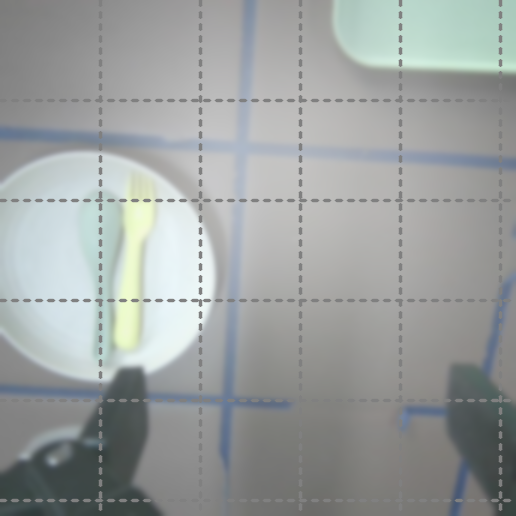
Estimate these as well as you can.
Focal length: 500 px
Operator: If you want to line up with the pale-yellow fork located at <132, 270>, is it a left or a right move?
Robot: left
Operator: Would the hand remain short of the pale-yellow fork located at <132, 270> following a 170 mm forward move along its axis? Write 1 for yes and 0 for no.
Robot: 1
